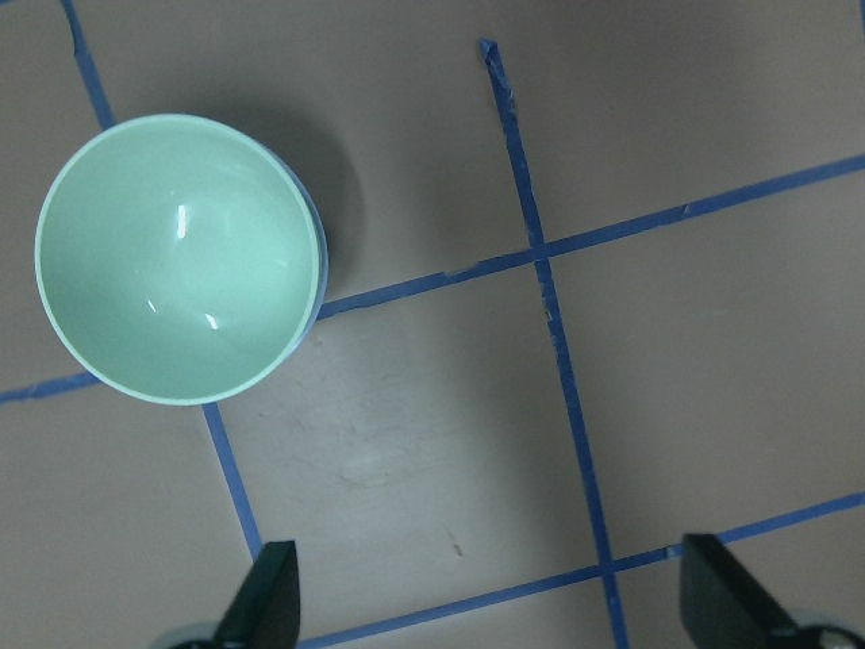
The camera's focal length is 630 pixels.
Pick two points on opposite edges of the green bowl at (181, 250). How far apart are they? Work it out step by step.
Real size ≈ 14.7 cm
Opposite edges: (74, 155), (281, 361)
Size in pixels = √((281 − 74)² + (361 − 155)²) = 292 px
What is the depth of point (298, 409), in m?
0.43
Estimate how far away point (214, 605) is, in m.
0.45
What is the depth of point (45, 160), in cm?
38.9
